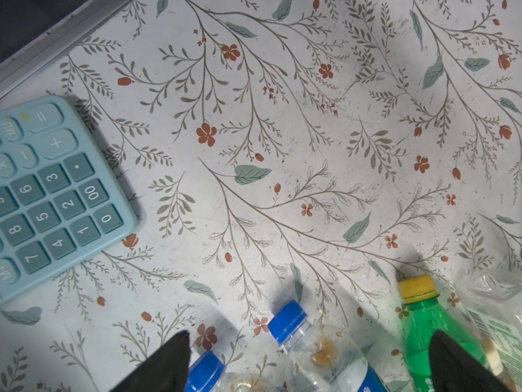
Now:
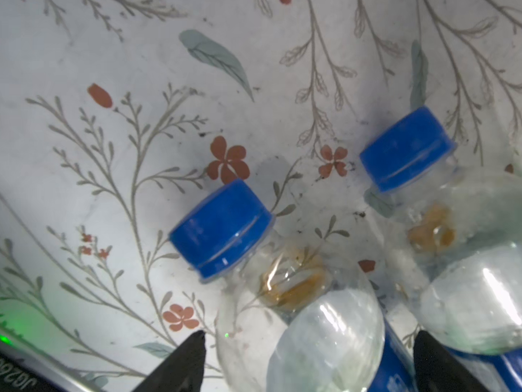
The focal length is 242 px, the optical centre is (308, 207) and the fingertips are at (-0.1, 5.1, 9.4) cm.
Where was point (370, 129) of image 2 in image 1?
[277, 305]
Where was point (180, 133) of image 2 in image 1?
[182, 326]
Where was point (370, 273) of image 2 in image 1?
[287, 389]
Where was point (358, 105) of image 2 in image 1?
[269, 295]
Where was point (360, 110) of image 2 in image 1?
[270, 297]
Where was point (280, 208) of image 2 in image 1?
[235, 356]
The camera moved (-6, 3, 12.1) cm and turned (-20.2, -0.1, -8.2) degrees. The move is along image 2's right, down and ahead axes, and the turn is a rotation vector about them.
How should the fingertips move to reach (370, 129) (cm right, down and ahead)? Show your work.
Match in image 1: (277, 305)
Lens distortion: small
With the camera's turn undone = (277, 305) rotated by (20.2, 0.1, 8.2) degrees = (273, 210)
Disparity in x = 273 - 370 = -97 px
Pixels from centre = 273 - 308 = -35 px
Depth = (focal length × move right - pixels from centre × move ahead) / disparity = (242 × (-6) - (-35) × 12.1) / (-97) = (-1452 - (-423.5)) / (-97) = -1028.5 / (-97) = 10.6 cm
Right of the camera ≈ 2.7 cm
Down from the camera ≈ -3.2 cm
From the fingertips = (right, down, depth) - fingertips = (2.7, -3.2, 10.6) - (-0.1, 5.1, 9.4) = (2.8, -8.3, 1.2) cm
Between the fingers? no
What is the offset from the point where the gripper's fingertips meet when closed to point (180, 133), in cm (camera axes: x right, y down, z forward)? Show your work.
Match in image 1: (182, 326)
Lens distortion: small, but non-square pixels can throw off triangulation
Estimated depth ≈ 9.8 cm
Right of the camera ≈ -5.2 cm
Down from the camera ≈ -2.8 cm
From the fingertips = (right, down, depth) - fingertips = (-5.2, -2.8, 9.8) - (-0.1, 5.1, 9.4) = (-5.1, -7.9, 0.4) cm
Between the fingers? no
